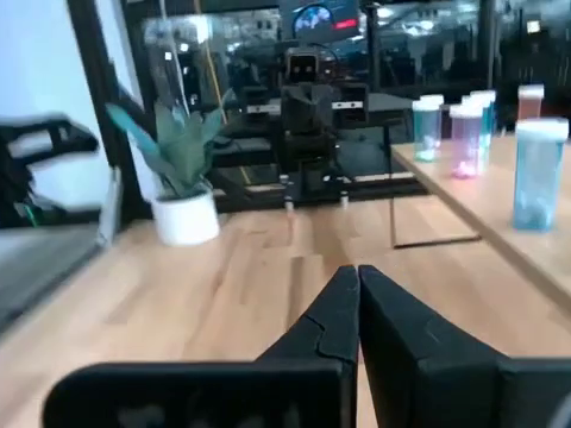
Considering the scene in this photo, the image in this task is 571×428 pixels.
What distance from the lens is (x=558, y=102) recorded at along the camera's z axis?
6.740 feet

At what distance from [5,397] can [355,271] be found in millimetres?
399

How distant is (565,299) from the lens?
155 millimetres

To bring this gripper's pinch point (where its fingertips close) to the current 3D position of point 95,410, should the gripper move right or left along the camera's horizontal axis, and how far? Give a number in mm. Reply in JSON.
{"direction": "left", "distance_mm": 40}

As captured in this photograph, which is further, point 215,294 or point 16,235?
point 16,235

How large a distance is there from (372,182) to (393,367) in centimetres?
75.9

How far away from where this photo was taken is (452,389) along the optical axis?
44 millimetres

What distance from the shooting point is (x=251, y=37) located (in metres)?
3.68

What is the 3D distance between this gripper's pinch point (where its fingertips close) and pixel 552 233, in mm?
168

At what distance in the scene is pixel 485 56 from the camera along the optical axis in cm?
330.8

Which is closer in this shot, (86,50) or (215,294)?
(215,294)

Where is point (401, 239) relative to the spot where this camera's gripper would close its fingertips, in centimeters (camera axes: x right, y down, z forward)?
(15.5, 2.0, 46.3)

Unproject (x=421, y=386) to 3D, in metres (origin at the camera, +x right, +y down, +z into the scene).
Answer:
(0.020, 0.025, 0.055)

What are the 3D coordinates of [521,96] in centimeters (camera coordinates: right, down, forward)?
(28.0, -13.9, 42.8)

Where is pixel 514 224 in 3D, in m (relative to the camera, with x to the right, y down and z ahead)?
(0.140, 0.006, 0.222)

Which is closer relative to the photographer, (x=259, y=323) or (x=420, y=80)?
(x=259, y=323)

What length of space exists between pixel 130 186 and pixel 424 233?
551 mm

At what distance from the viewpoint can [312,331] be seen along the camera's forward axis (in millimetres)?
67

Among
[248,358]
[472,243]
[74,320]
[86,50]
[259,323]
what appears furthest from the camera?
[86,50]

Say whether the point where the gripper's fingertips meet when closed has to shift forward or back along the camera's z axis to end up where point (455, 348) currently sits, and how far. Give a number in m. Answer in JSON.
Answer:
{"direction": "back", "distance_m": 0.049}

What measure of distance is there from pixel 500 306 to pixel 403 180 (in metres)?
0.45

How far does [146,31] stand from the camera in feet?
12.08

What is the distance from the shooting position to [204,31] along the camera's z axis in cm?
368.9

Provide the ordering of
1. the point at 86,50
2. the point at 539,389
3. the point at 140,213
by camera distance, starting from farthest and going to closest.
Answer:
the point at 140,213 → the point at 86,50 → the point at 539,389

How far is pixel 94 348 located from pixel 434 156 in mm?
409

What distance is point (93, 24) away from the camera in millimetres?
675

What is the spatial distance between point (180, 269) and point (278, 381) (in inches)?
21.83
